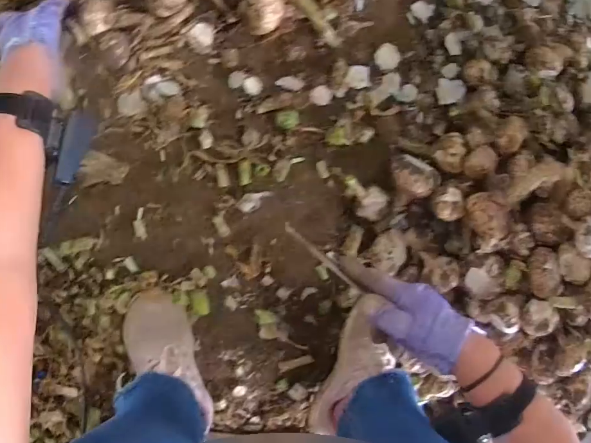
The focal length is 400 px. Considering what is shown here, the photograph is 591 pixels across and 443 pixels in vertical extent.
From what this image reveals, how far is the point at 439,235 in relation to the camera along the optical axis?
473mm

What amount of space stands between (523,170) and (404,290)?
217mm

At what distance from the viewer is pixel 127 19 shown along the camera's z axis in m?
0.37

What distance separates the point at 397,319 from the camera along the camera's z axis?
1.138 feet

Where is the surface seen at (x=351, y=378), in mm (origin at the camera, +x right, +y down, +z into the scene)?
(77, 198, 475)

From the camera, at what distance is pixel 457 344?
328 millimetres

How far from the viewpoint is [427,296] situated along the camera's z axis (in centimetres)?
35.8

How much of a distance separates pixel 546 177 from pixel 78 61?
563 millimetres

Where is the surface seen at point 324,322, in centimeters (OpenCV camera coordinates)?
(4.3, 14.1, 54.1)

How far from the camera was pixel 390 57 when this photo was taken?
0.44 metres

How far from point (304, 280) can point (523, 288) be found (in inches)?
11.29

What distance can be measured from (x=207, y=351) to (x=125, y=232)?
8.10 inches

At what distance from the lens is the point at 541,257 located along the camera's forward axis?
1.284 ft

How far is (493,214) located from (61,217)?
530 millimetres

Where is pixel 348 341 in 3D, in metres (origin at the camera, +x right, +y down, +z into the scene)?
(0.078, 0.166, 0.530)

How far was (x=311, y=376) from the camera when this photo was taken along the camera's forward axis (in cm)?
57.1

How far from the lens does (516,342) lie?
44.3 cm
